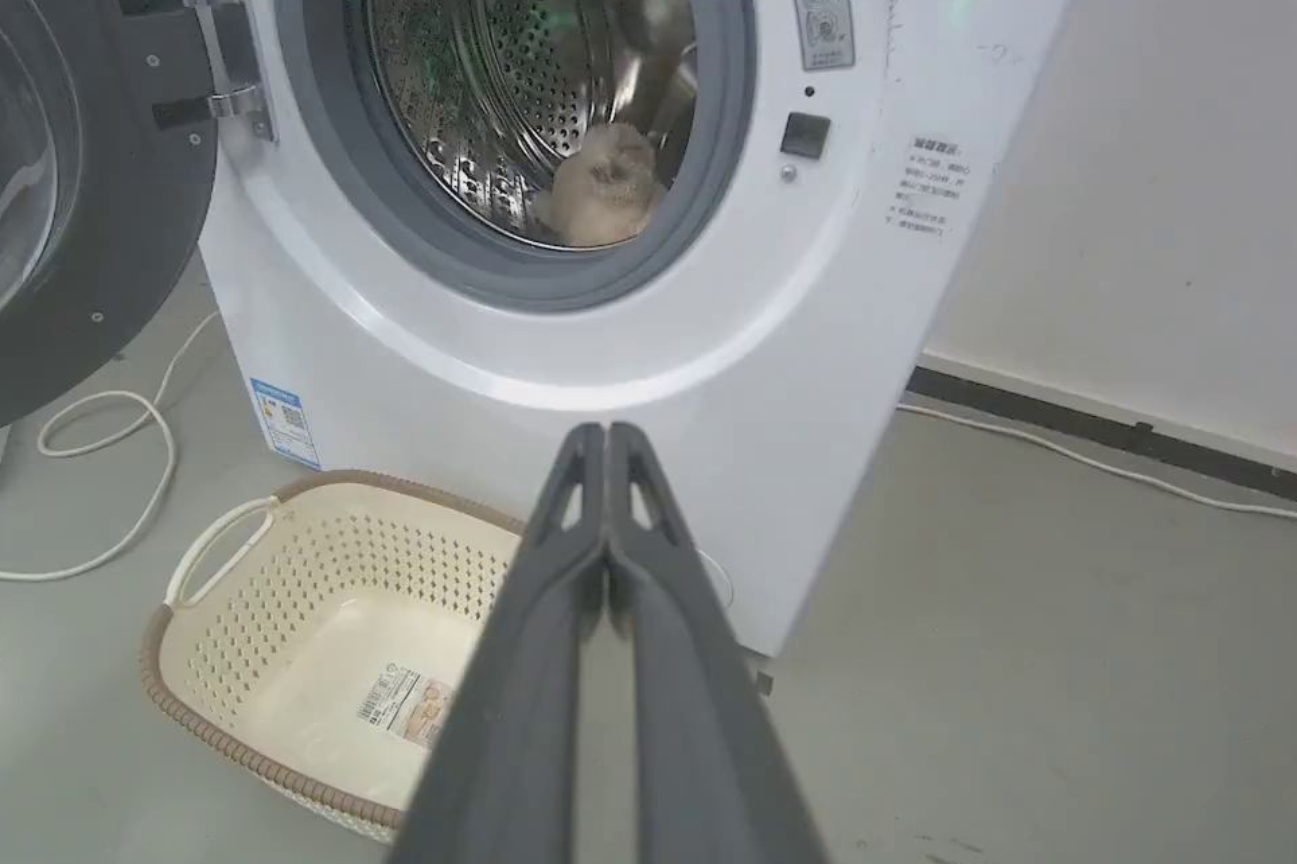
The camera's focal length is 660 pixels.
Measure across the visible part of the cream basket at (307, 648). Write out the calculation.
True size ≈ 25.1 cm
Edges: (253, 771), (383, 477)
Size in the image = √((383 - 253)² + (771 - 477)²) = 321 px
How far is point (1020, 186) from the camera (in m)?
0.78
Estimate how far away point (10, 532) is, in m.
0.71
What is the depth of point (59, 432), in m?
0.84
